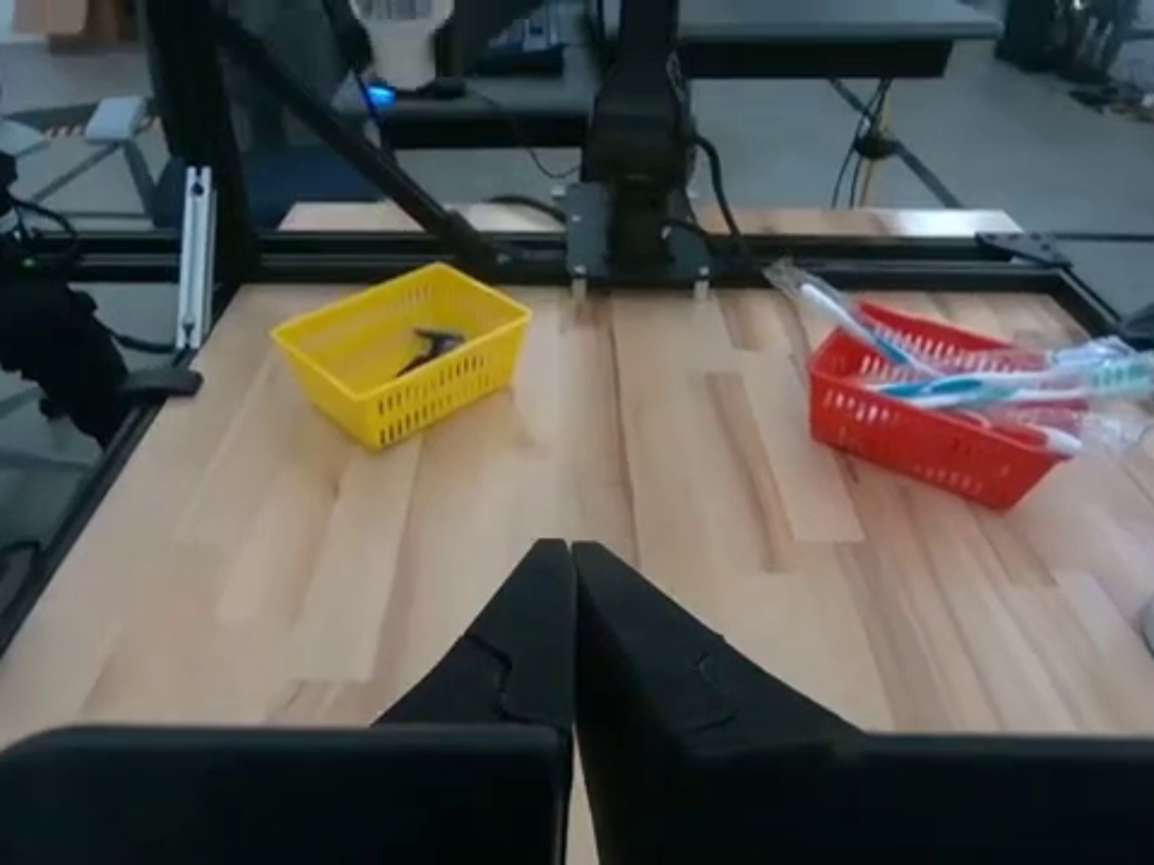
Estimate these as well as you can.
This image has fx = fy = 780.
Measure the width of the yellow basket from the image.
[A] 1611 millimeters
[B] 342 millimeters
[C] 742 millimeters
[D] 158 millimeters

D

